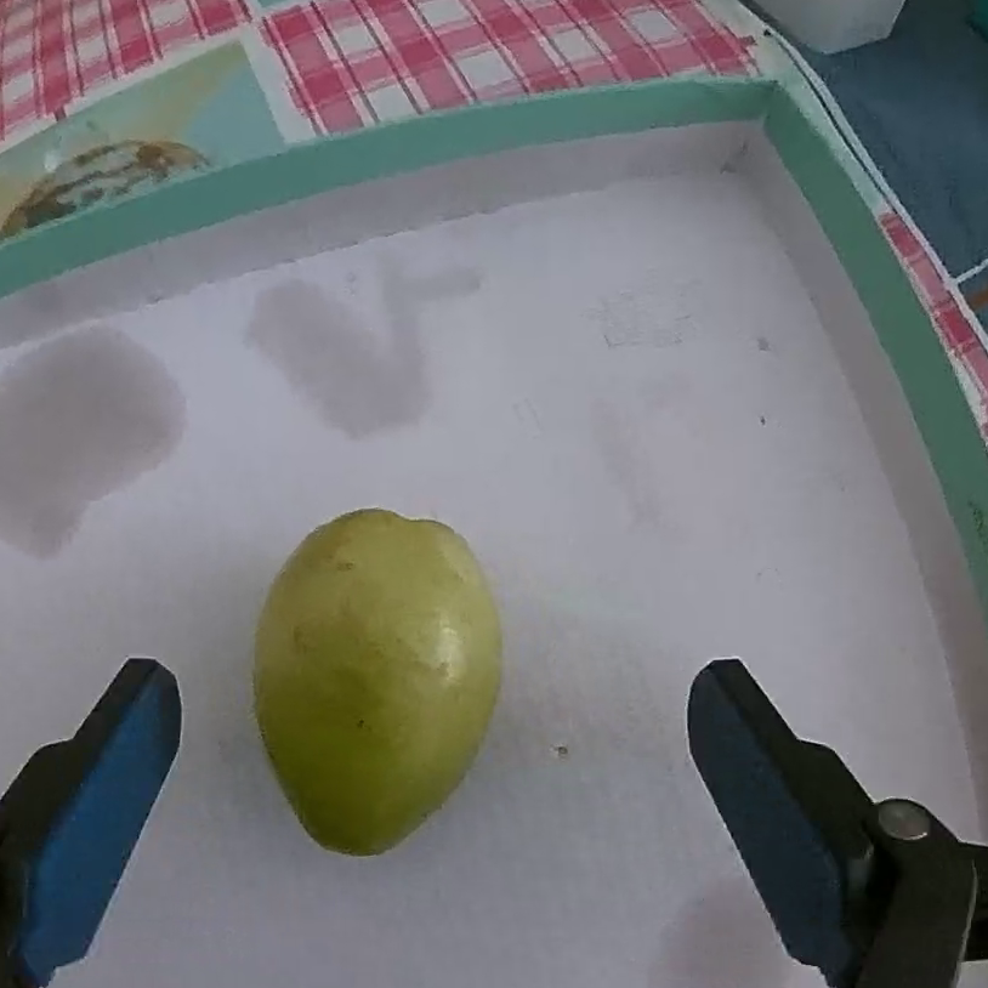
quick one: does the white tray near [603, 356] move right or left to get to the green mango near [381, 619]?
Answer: left
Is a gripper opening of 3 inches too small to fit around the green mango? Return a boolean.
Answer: False
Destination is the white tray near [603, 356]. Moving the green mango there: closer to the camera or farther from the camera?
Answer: farther
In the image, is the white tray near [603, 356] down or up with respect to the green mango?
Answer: up
